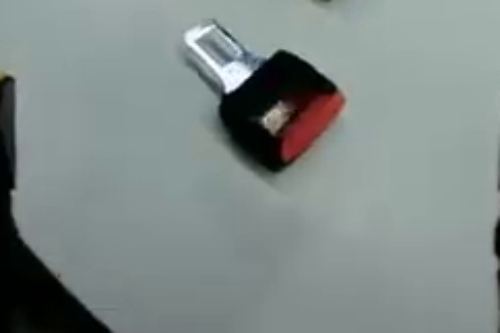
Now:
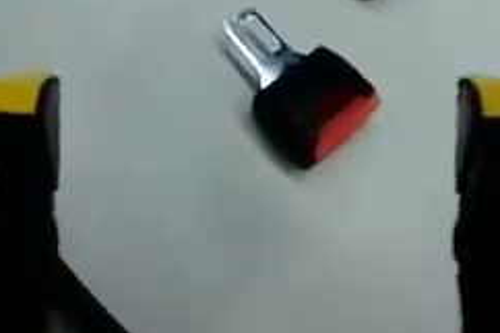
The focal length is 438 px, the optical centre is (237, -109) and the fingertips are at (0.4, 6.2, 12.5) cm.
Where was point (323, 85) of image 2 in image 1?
[286, 88]
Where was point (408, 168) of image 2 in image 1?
[381, 164]
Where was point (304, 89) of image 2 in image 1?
[268, 93]
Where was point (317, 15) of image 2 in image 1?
[276, 19]
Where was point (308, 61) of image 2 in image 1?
[270, 64]
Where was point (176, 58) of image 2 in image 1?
[141, 71]
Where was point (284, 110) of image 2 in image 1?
[250, 115]
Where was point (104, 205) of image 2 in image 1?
[84, 216]
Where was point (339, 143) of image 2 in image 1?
[308, 144]
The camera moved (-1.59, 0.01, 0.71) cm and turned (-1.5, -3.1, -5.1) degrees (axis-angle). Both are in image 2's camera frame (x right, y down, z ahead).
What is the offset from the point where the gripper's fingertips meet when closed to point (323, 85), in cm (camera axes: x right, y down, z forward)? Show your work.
Same point in image 1: (286, 88)
Lens distortion: too large to triangulate
Depth ≈ 19.1 cm
Right of the camera ≈ 4.1 cm
Down from the camera ≈ 9.2 cm
From the fingertips = (right, down, depth) - fingertips = (4.1, 9.2, 19.1) - (0.4, 6.2, 12.5) = (3.7, 3.0, 6.6) cm
Would the fingertips close on that exact spot? no
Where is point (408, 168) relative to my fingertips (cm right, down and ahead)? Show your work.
Same point in image 1: (381, 164)
Lens distortion: too large to triangulate
Depth ≈ 18.4 cm
Right of the camera ≈ 9.0 cm
Down from the camera ≈ 14.6 cm
From the fingertips = (right, down, depth) - fingertips = (9.0, 14.6, 18.4) - (0.4, 6.2, 12.5) = (8.6, 8.4, 5.9) cm
Would the fingertips close on that exact spot? no
